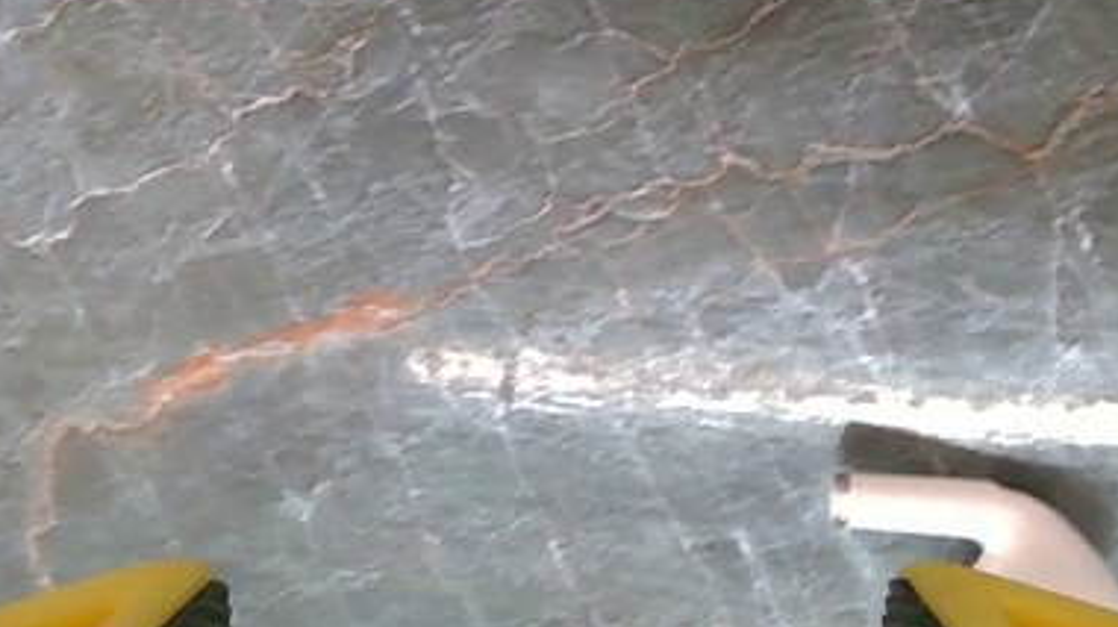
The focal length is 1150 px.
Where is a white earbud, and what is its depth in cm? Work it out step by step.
Position in the image: (957, 510)
Edge pixels: (838, 477), (1106, 565)
Size in pixels = √((1106 − 838)² + (565 − 477)²) = 282 px
True size ≈ 3.2 cm
Distance = focal length × true size ÷ size in pixels = 1150 × 3.2 ÷ 282 = 13.0 cm
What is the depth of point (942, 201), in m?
0.13
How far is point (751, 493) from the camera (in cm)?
14.6
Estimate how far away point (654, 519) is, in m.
0.15
